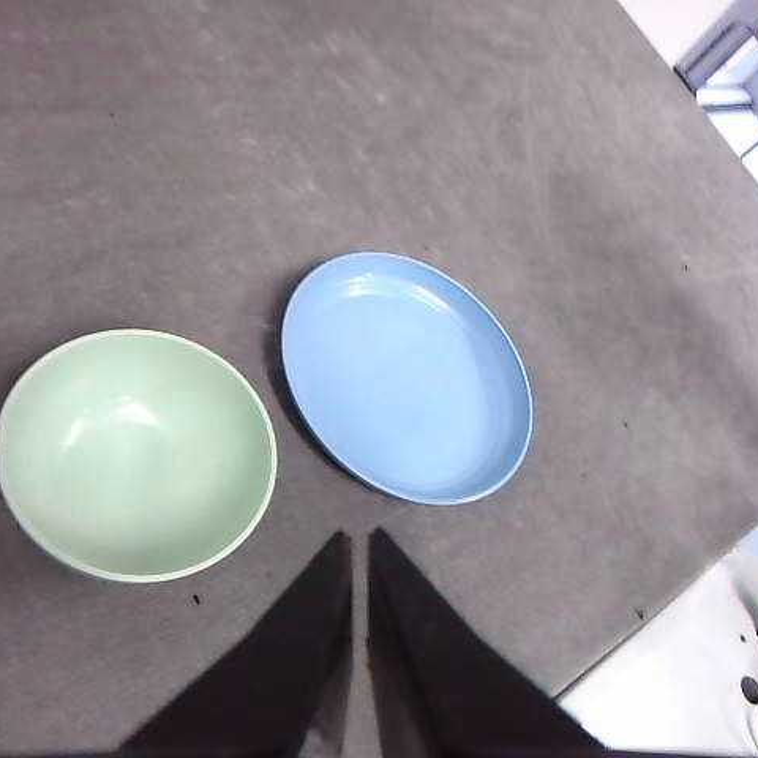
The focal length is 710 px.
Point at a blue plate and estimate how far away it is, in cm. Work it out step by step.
Pixel: (406, 378)
Edges: (329, 261), (485, 495)
Size in the image = sqrt((485 - 329)^2 + (495 - 261)^2) = 281 px
Physical size ≈ 19.9 cm
Distance = focal length * physical size / size in the image = 710 * 19.9 / 281 = 50.3 cm
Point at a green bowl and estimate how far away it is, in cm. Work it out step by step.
Pixel: (136, 457)
Edges: (135, 330), (135, 581)
Size in the image = 581 - 330 = 251 px
Physical size ≈ 13.4 cm
Distance = focal length * physical size / size in the image = 710 * 13.4 / 251 = 37.9 cm
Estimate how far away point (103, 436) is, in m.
0.397
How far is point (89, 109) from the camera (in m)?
0.522
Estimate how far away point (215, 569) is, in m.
0.408
